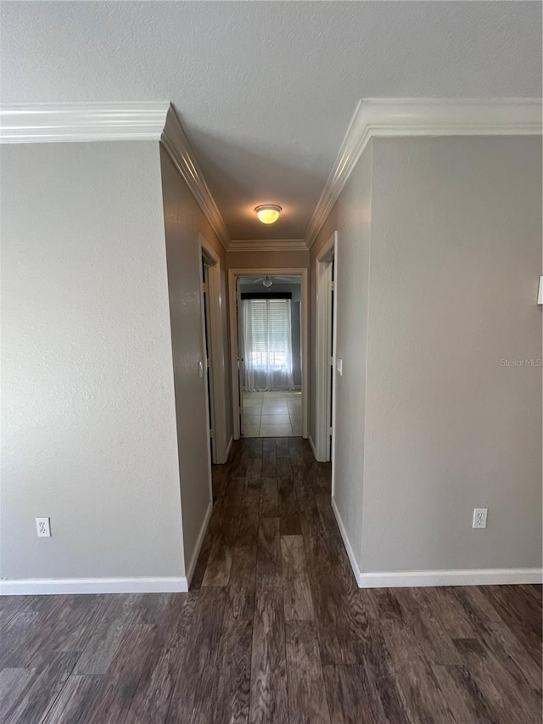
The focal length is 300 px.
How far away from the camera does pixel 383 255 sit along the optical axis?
4.75 feet

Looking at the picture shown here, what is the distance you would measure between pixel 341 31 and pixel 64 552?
2.60 m

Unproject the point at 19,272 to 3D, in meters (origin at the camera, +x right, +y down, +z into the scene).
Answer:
(-1.21, -0.43, 1.44)

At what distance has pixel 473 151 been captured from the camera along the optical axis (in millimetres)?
1408

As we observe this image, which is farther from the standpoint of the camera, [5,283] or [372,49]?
[5,283]

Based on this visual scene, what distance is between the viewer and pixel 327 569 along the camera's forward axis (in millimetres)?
1779

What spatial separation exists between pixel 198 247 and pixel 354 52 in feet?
4.37

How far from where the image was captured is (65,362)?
149 cm

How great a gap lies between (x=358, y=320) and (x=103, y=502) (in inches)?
66.2

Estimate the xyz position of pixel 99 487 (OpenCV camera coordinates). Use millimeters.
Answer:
(-906, 662, 1580)

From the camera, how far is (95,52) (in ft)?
3.49

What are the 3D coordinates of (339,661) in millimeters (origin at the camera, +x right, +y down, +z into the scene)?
(294, 1290, 1291)

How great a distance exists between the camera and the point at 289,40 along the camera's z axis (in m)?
1.02

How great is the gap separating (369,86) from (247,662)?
2.47 metres

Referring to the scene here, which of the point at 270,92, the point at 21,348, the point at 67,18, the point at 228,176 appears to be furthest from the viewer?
the point at 228,176

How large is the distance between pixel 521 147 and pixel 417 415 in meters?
1.36

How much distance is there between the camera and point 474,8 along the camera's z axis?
37.1 inches

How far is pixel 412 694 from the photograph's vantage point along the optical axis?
3.86 ft

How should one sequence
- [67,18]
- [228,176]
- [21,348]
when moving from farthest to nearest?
[228,176] > [21,348] > [67,18]

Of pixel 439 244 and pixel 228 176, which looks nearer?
pixel 439 244

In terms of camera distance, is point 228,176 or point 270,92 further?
point 228,176

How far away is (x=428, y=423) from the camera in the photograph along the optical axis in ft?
5.08

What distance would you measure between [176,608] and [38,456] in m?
1.06
